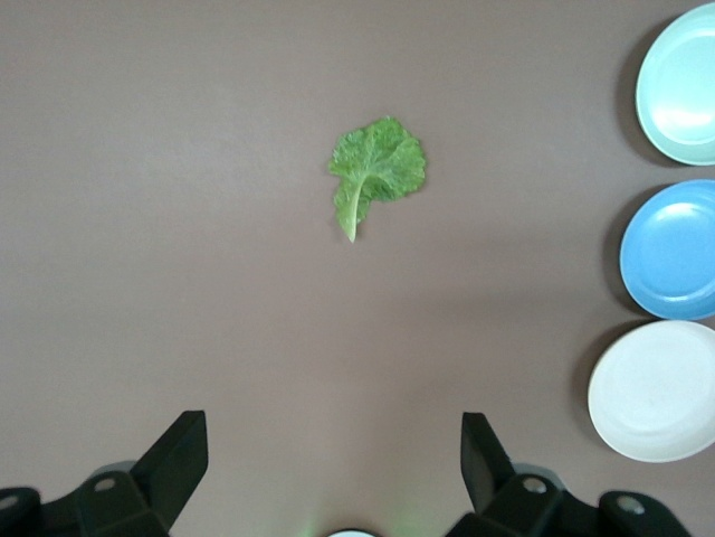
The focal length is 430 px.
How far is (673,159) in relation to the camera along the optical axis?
601mm

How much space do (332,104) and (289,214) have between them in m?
0.163

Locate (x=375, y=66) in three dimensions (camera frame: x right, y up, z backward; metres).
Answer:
(0.020, 0.281, -0.586)

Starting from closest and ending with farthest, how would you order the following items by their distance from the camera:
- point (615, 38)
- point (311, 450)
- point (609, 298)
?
point (615, 38) < point (609, 298) < point (311, 450)

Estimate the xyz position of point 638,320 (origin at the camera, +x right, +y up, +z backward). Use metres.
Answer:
(0.417, -0.071, -0.645)

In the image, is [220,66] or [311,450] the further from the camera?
[311,450]

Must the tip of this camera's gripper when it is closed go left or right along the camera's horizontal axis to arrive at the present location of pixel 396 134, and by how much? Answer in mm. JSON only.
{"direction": "right", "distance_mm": 58}

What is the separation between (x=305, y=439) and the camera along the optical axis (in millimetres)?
689

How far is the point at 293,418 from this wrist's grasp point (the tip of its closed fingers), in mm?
554

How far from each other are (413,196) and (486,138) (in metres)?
0.128

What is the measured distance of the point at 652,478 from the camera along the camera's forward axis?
2.273 feet

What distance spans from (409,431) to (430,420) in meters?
0.038

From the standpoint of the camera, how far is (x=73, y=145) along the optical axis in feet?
2.002

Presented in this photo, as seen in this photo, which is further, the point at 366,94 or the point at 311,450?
the point at 311,450

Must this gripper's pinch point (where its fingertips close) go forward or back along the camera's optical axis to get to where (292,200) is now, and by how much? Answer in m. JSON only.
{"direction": "forward", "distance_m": 0.456}

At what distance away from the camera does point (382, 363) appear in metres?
0.663

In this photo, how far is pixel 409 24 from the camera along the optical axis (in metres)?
0.575

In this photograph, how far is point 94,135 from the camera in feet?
1.992

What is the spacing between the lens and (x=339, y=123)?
600 millimetres

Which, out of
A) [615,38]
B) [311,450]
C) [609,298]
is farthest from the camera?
[311,450]

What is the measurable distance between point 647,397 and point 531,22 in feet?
1.876

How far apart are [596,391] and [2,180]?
92.8 centimetres

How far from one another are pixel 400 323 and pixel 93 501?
567 mm

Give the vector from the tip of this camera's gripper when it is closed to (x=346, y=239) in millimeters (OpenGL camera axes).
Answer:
(-10, 111, -466)

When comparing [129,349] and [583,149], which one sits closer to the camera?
[583,149]

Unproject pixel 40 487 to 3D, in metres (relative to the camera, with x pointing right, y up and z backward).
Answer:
(-0.531, -0.354, -0.713)

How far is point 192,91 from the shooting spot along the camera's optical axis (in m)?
0.594
